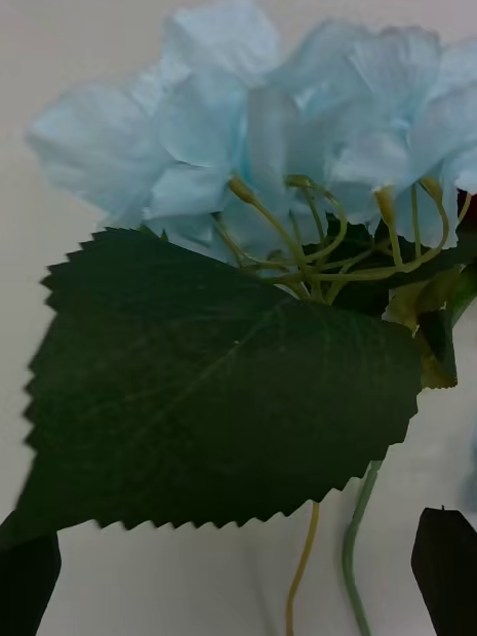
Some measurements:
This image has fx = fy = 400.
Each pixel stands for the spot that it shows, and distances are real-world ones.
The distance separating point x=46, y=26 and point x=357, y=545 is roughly 30 cm.
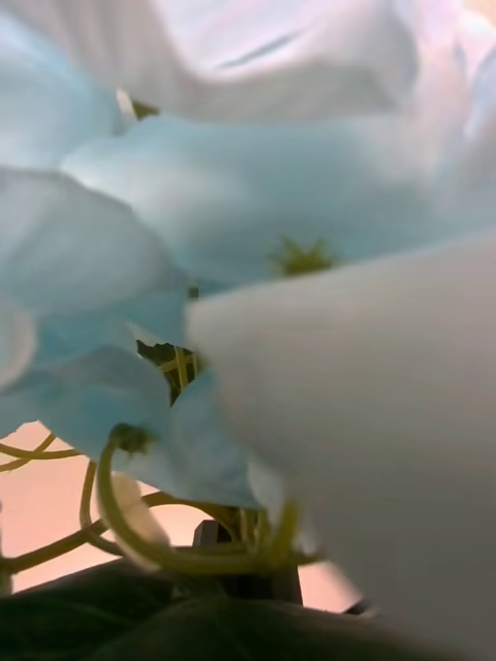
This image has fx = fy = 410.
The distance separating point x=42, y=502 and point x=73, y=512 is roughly 2 cm.
